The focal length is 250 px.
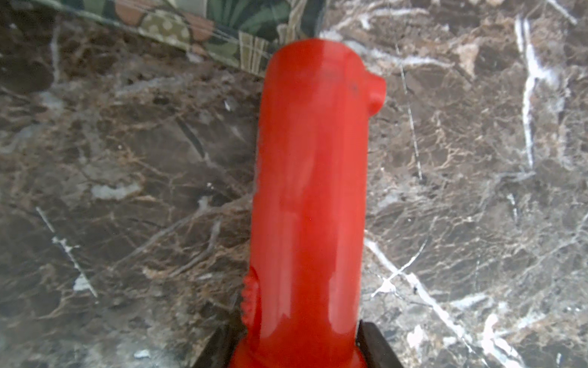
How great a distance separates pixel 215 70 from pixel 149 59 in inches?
0.92

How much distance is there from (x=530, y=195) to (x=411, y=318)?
8.6cm

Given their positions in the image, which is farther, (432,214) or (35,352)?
(432,214)

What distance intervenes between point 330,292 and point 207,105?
0.252 feet

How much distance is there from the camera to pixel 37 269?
0.277 ft

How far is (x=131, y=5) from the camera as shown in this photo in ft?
0.299

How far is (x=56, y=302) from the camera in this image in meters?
0.085

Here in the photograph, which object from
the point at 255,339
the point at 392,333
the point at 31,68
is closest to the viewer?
the point at 255,339

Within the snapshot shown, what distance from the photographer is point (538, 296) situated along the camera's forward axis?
128 millimetres

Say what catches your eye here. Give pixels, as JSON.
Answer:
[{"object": "red flashlight", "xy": [309, 189]}]

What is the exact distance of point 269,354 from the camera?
64mm

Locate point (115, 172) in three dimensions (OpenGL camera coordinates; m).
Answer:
(-0.064, 0.004, -0.091)

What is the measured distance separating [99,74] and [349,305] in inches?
4.36

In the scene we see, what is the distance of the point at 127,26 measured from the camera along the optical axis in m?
0.092

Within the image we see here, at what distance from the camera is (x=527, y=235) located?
0.421 feet

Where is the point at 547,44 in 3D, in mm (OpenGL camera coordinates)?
(132, 68, -135)

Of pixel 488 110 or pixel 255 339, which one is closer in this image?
pixel 255 339

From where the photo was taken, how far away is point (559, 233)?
0.133m
